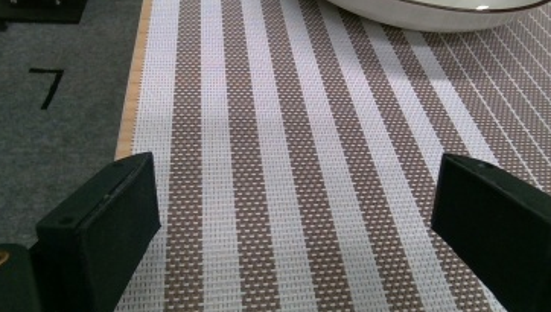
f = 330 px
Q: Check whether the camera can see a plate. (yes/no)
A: Yes.
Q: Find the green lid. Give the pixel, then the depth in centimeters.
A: I can't tell, because I don't see any green lid.
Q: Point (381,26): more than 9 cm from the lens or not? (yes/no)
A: Yes.
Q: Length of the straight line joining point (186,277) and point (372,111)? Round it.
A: 10 cm.
